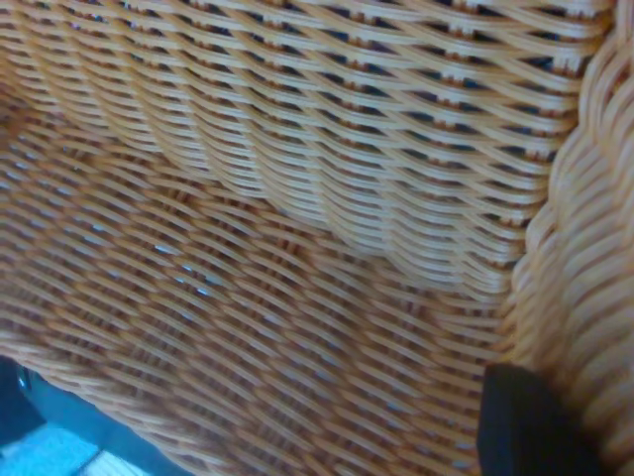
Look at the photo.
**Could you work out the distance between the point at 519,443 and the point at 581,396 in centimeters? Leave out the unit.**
2.0

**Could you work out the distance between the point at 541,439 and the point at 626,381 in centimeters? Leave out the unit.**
1.6

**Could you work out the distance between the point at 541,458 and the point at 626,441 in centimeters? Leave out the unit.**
1.3

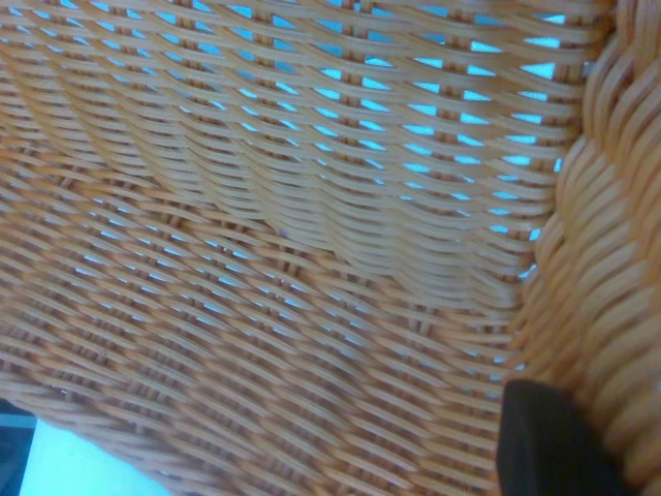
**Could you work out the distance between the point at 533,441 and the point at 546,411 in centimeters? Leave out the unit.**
0.8

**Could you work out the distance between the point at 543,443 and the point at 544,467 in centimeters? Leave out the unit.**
0.7

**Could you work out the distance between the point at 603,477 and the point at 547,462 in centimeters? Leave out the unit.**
0.8

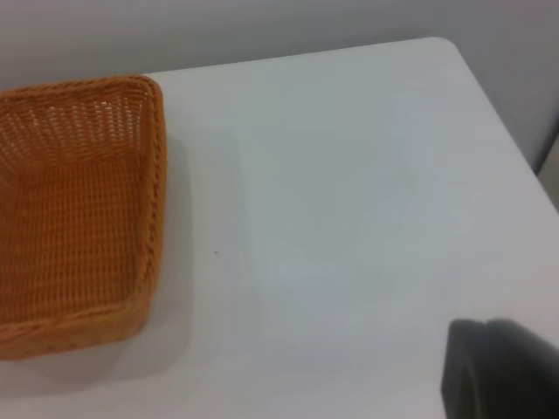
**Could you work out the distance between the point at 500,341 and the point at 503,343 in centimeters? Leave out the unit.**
0.1

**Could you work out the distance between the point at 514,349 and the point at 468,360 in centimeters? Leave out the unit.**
0.9

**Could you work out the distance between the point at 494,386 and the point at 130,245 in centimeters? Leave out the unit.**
47.4

